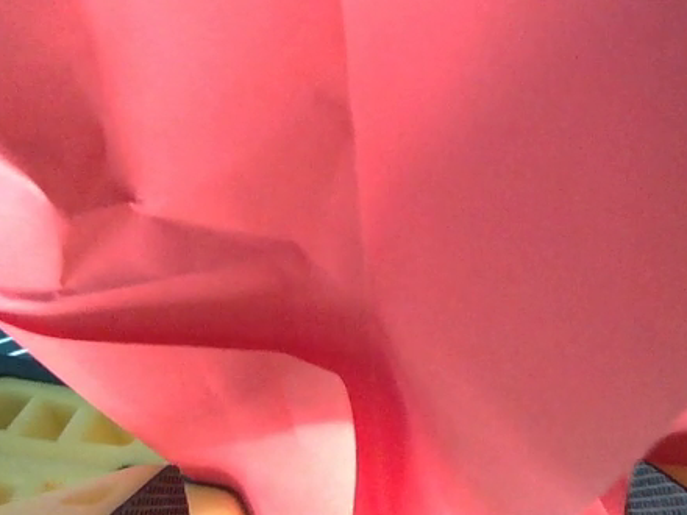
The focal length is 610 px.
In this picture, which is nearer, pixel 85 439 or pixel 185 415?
pixel 185 415

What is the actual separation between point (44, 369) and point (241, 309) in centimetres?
6.6

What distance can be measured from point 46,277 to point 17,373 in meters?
0.059

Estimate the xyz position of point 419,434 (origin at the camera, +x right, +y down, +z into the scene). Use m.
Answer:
(0.013, 0.031, 0.104)

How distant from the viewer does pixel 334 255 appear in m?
0.094

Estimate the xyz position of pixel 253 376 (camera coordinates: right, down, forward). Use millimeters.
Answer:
(-14, 18, 95)

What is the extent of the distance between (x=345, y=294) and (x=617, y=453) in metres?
0.048

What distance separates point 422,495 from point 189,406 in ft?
0.145

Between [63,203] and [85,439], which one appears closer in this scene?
[63,203]

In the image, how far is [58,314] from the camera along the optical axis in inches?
3.42

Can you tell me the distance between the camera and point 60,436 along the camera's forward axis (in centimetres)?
11.9

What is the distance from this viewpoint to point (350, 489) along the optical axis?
106 millimetres

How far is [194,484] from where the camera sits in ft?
0.368

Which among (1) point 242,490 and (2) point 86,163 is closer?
(2) point 86,163

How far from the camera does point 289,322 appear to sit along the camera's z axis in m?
0.094

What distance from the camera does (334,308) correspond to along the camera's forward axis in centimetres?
9.6

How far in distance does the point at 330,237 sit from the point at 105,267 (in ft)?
0.103

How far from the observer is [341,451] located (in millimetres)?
102

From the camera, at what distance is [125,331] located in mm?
88

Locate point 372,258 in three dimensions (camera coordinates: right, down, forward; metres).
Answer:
(0.005, 0.000, 0.095)
